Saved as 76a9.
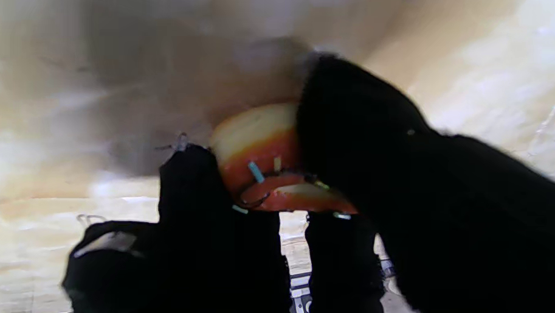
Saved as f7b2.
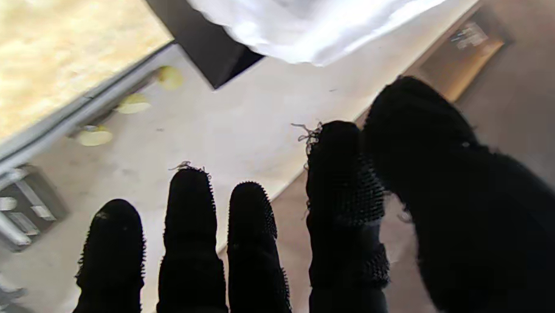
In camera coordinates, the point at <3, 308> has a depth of 44.2cm.
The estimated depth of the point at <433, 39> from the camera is 78.4cm.
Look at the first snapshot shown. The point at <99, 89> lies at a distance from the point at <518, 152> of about 18.2cm.
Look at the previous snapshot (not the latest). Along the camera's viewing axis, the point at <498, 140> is 14.4cm out.
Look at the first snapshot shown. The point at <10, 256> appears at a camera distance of 19.3cm.
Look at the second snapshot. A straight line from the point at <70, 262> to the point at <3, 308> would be 9.8cm long.
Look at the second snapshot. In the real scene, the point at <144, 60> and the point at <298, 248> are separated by 40.2cm, point to point.
